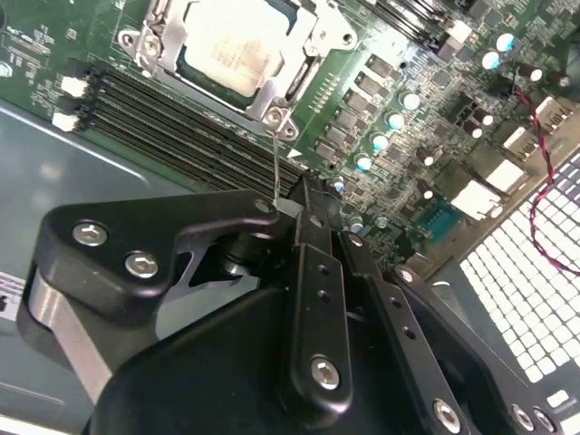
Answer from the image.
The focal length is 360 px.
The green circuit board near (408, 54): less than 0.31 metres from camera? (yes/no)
yes
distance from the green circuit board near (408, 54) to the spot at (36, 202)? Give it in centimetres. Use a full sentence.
From the green circuit board near (408, 54) to the spot at (36, 202) it is 22.6 centimetres.
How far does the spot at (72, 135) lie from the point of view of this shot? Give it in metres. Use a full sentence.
From the viewpoint of this photo, the spot at (72, 135) is 0.202 metres away.
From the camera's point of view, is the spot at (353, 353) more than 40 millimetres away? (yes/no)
yes
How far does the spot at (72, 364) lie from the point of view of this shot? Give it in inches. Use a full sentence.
The camera is separated from the spot at (72, 364) by 2.7 inches.
